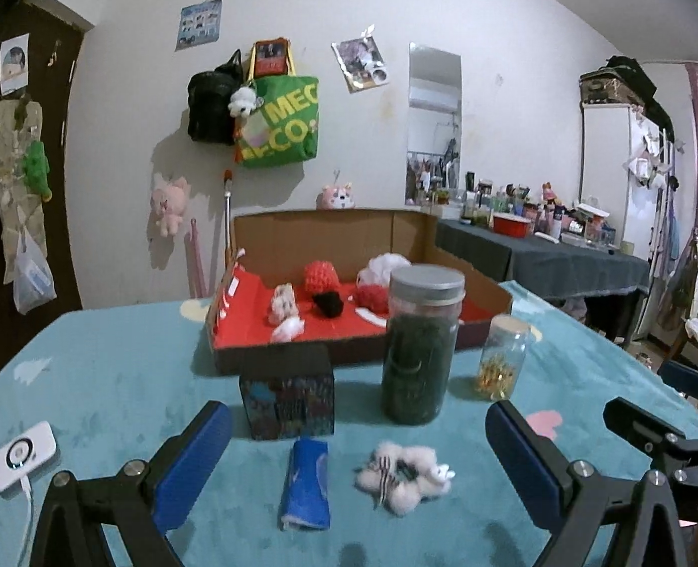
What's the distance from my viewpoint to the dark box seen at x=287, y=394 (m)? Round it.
Approx. 0.20m.

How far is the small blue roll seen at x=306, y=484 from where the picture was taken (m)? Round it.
Approx. 0.16m.

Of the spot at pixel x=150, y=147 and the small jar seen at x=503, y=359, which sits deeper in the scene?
The spot at pixel x=150, y=147.

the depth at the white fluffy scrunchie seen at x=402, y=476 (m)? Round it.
Approx. 0.17m.

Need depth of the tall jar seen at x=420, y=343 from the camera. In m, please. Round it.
Approx. 0.21m.

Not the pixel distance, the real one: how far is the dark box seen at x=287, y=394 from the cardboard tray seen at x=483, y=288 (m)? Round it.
Approx. 0.31m.

